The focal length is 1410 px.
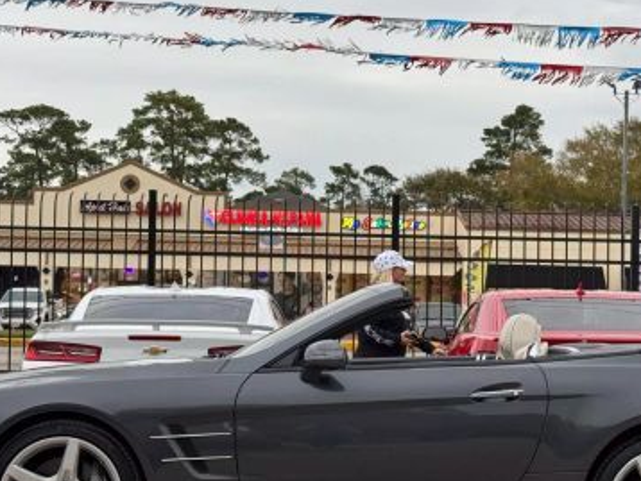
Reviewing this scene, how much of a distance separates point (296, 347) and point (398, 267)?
175 inches

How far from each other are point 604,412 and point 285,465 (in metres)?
1.40

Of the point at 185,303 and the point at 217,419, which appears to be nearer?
the point at 217,419

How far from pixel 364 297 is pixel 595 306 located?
3.69 metres

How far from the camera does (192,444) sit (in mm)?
6129

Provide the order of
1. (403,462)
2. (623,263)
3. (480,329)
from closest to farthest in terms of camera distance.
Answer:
(403,462), (480,329), (623,263)

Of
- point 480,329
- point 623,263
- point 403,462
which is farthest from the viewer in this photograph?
point 623,263

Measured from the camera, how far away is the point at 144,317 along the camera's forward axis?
1014 cm

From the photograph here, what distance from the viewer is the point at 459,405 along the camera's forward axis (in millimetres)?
6130

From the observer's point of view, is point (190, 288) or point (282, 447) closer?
point (282, 447)

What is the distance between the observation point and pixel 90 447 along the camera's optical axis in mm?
6139

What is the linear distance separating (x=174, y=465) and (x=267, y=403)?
48 cm

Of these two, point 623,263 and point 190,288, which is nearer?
point 190,288

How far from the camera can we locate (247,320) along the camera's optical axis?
10.3m

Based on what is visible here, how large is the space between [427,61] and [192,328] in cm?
603

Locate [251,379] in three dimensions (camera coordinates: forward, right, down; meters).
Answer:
(6.22, -0.30, 0.62)

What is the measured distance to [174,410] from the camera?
20.2ft

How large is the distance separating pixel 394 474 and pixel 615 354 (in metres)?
1.15

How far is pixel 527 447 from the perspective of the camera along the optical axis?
610 centimetres

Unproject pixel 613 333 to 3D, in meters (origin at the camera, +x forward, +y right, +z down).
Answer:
(9.42, 1.97, 0.63)

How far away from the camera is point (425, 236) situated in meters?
15.7

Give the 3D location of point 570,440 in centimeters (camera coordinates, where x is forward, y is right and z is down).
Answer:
(608, 108, 87)

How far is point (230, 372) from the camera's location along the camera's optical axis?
626 cm
